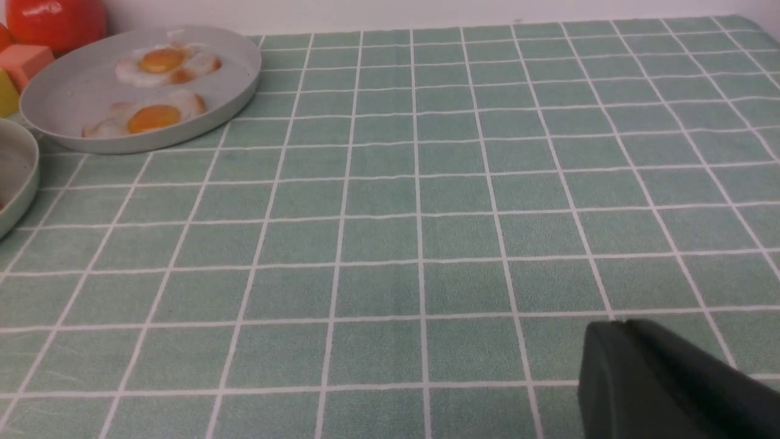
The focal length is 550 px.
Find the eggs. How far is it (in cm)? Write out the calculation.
Position in the image: (149, 117)
Edge pixels: (83, 127), (203, 101)
Span in the image = sqrt((203 - 83)**2 + (127 - 101)**2) = 123 px
True span ~ 8.9 cm
Depth = focal length * true span / span in the image = 550 * 8.9 / 123 = 39.8 cm
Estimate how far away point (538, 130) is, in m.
0.402
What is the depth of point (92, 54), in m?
0.492
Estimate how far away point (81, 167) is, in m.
0.395
